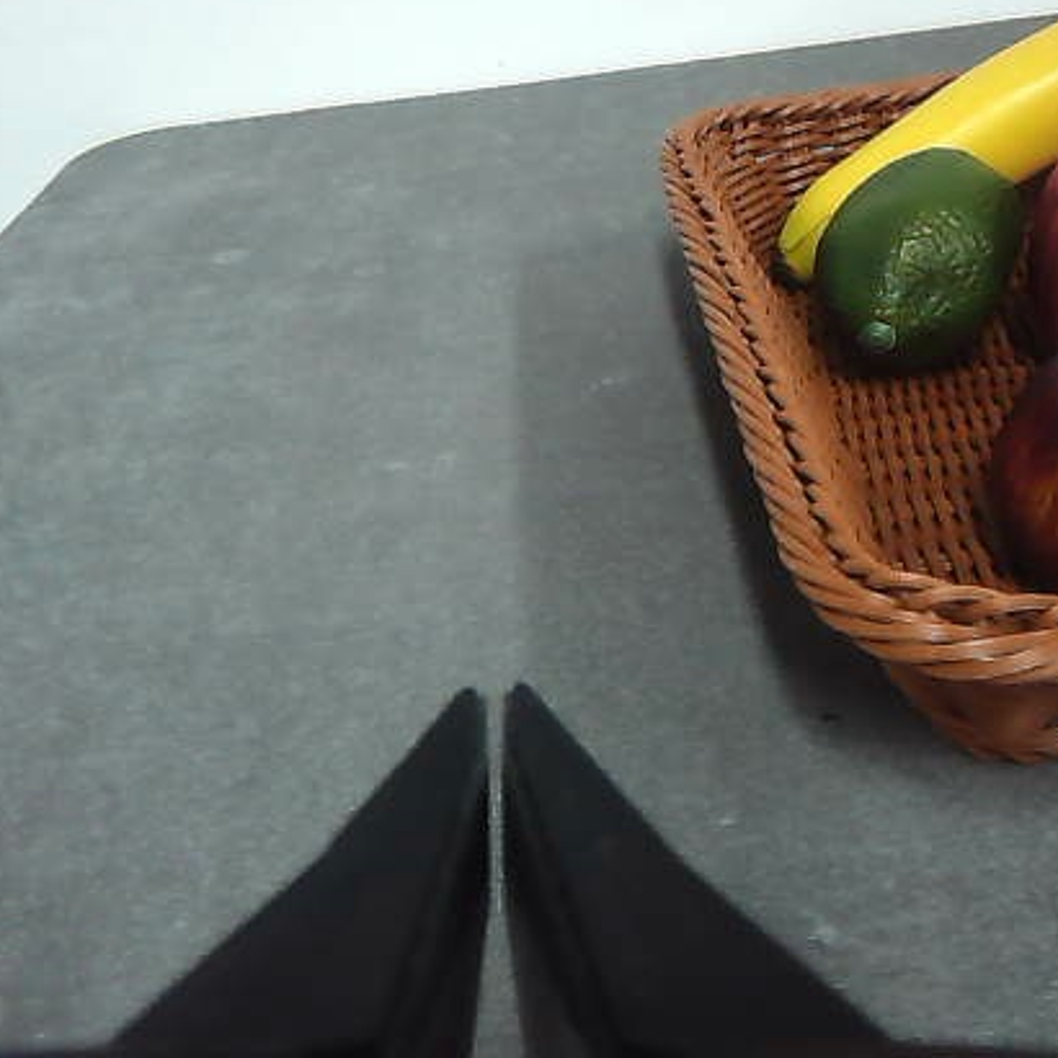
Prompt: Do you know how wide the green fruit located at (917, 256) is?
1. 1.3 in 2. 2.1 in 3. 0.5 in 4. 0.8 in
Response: 2

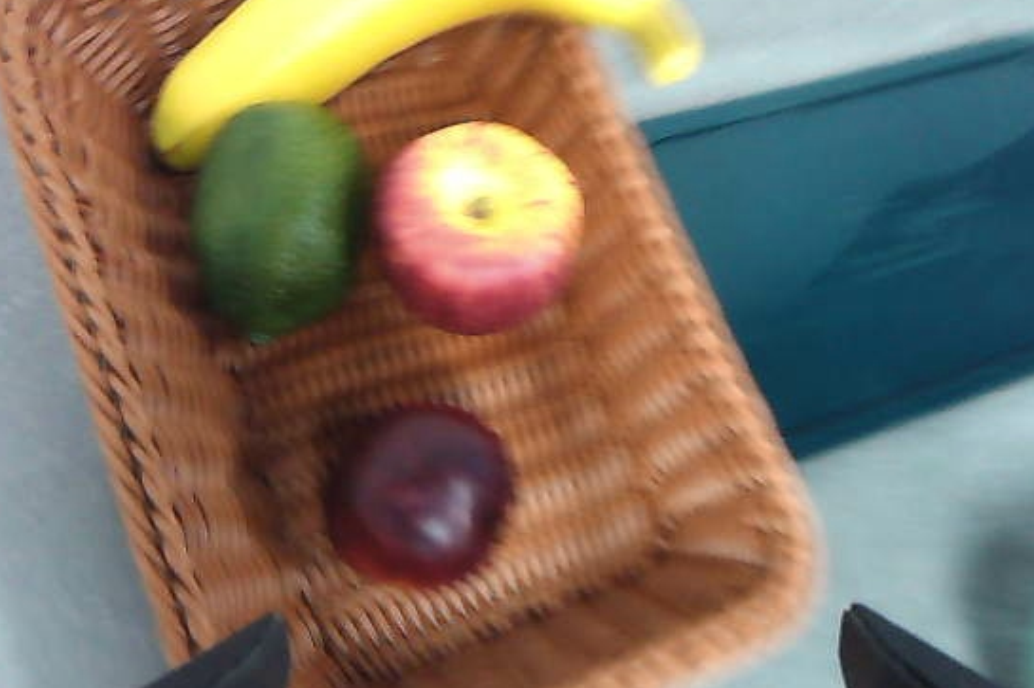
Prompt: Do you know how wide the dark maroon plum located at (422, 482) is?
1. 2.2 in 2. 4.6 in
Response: 1

